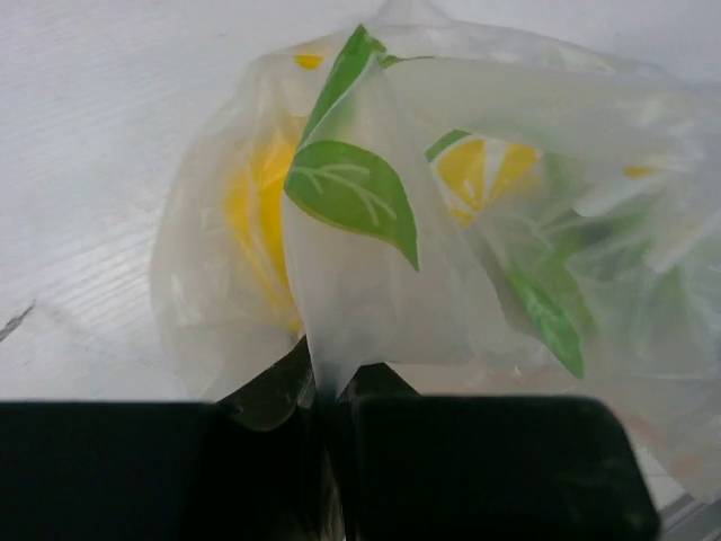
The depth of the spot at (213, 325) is 0.219 m.
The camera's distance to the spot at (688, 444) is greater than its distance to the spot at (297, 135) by 0.068 m.
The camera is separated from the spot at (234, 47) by 0.218 m.
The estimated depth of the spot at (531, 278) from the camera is 0.263 m.
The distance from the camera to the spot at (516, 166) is 0.264 m.
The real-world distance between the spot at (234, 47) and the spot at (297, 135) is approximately 0.053 m.
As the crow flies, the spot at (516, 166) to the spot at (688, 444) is 0.222 m.
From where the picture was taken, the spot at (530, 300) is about 0.262 m away.
